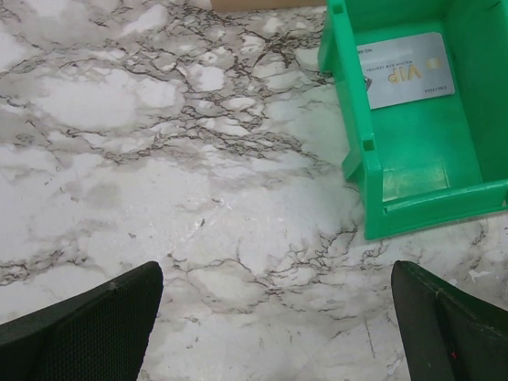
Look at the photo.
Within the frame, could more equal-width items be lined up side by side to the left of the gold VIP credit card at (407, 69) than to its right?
yes
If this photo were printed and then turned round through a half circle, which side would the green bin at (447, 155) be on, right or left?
left
